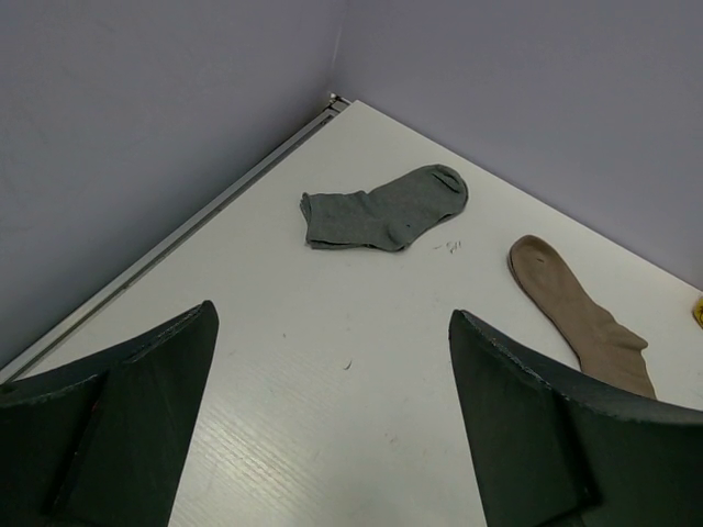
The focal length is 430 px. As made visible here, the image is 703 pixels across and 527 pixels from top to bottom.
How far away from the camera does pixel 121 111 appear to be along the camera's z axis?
0.356m

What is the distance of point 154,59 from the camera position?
1.171 ft

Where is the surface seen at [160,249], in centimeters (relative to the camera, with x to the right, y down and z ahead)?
(-21.1, -1.9, 47.8)

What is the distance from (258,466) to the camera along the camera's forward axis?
0.356 metres

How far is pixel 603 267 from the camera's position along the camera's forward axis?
57.6 centimetres

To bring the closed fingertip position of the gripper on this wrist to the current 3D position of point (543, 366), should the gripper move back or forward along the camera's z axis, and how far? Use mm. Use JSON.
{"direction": "back", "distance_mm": 56}

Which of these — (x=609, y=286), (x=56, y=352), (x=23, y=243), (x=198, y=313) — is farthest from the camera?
(x=609, y=286)

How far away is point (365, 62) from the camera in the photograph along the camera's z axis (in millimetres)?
632

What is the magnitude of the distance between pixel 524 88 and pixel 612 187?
6.95 inches

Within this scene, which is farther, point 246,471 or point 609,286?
point 609,286

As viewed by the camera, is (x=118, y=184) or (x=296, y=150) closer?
(x=118, y=184)

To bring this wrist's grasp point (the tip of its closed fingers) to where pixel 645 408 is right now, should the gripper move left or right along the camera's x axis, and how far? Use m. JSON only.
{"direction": "right", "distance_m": 0.053}

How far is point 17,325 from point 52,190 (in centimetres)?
13.6

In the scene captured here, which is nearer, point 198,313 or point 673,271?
point 198,313

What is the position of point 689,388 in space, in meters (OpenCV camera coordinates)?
(0.392, 0.141, 0.490)

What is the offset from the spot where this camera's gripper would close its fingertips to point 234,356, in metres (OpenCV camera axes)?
(-0.103, 0.067, 0.257)

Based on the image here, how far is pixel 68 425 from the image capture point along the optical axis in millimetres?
72

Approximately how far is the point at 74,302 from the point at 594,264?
2.056 ft

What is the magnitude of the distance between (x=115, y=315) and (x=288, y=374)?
0.567 ft

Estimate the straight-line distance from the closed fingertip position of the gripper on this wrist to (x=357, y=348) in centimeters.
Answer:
29.4

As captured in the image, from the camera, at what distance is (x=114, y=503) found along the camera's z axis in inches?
3.42

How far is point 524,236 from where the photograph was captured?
0.552 meters

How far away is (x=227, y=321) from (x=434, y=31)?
44.5cm

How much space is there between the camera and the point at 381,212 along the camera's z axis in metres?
0.538

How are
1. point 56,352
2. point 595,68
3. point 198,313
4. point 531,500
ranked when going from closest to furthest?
point 531,500 < point 198,313 < point 56,352 < point 595,68

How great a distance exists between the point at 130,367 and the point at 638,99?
58.4 centimetres

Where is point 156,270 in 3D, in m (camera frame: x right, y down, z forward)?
(-0.199, 0.004, 0.440)
